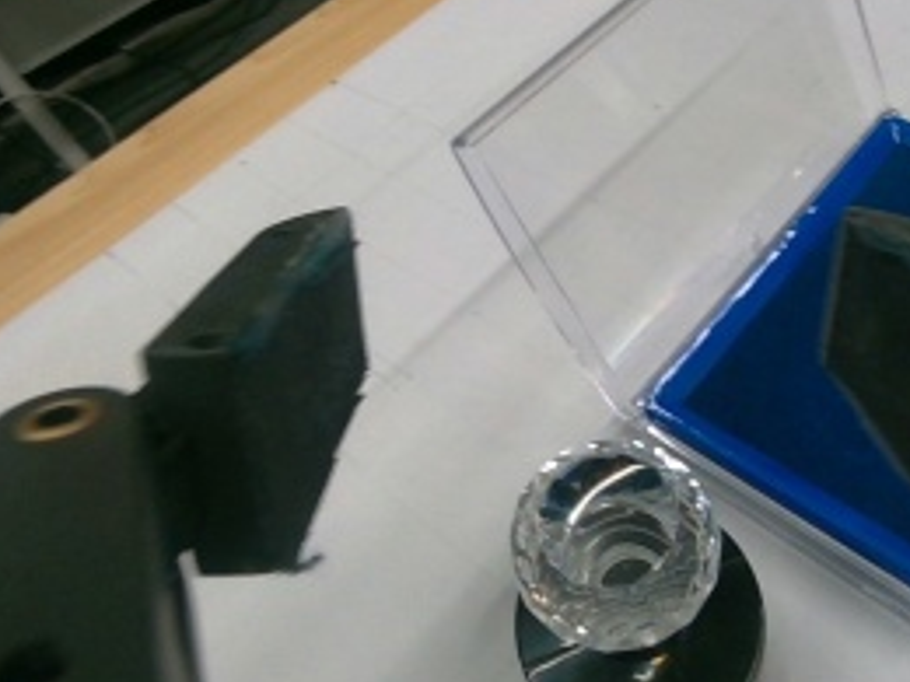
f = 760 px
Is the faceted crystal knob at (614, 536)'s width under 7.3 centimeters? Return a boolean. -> true
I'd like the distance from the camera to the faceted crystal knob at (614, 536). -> Approximately 12.5 centimeters.
